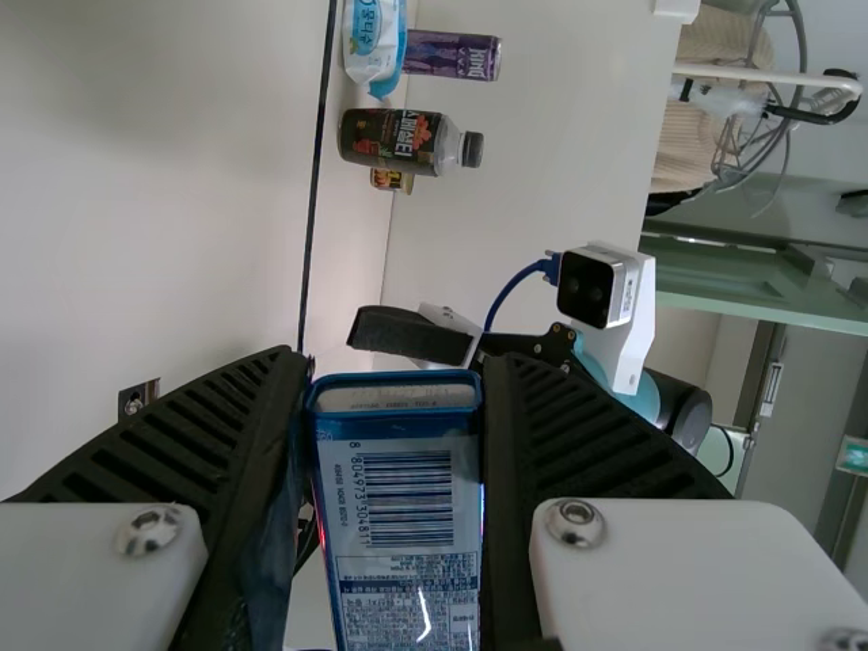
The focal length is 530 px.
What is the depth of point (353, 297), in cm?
73.7
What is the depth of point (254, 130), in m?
0.439
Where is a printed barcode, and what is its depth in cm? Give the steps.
Pixel: (408, 484)
Opposite edges: (368, 500), (452, 497)
Span in the image = sqrt((452 - 368)^2 + (500 - 497)^2) = 84 px
Physical span: about 1.8 cm
Distance from the camera = focal length * physical span / span in the image = 530 * 1.8 / 84 = 11.4 cm
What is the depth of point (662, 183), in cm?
128.2
